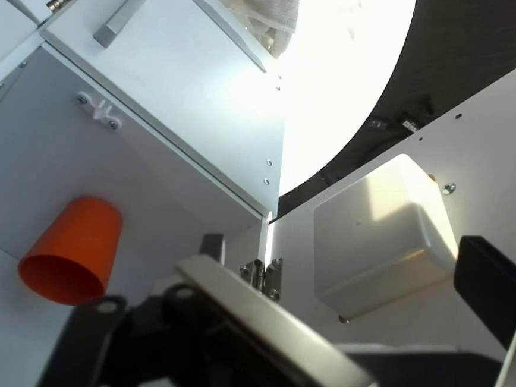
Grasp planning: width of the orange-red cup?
72 millimeters

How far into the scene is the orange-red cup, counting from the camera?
371 millimeters

